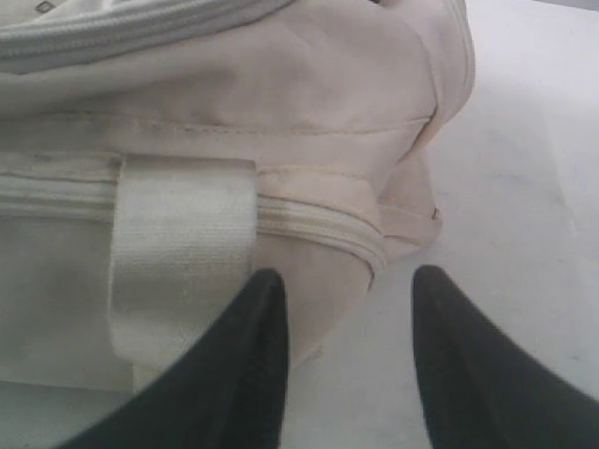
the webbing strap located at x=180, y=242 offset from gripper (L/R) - left 0.047 metres
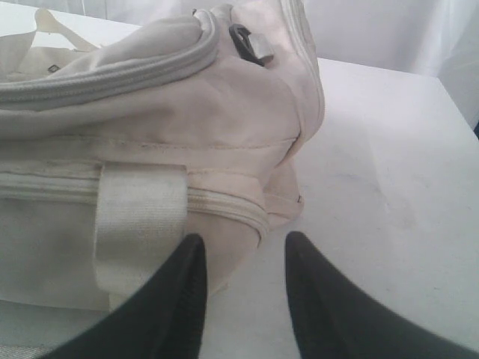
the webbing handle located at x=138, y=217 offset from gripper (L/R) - left 0.047 metres
